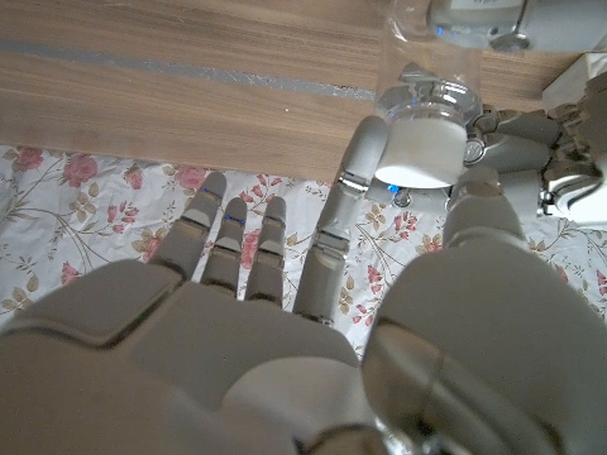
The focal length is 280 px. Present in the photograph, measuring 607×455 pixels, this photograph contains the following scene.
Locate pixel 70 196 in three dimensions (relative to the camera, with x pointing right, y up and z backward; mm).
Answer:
(-432, 52, -504)

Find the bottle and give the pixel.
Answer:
[428, 92]

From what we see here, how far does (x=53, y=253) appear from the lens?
1.571 ft

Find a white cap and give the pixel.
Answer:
(420, 151)

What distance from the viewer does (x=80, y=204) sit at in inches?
19.91

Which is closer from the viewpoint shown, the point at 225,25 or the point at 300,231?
the point at 225,25

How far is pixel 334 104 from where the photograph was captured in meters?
0.365

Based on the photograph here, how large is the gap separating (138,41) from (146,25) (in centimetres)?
2.4

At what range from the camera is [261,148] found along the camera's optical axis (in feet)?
1.568

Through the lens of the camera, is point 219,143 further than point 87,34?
Yes

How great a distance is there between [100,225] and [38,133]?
6.40 inches

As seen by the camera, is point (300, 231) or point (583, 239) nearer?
point (300, 231)

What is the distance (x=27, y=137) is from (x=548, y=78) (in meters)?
0.744

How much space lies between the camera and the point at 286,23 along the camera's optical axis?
263 millimetres

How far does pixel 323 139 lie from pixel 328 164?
8.2cm

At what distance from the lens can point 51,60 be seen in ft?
1.002

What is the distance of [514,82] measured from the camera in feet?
1.068

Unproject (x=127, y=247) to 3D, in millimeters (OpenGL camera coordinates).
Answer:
(-333, -35, -514)

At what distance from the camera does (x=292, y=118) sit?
395 millimetres
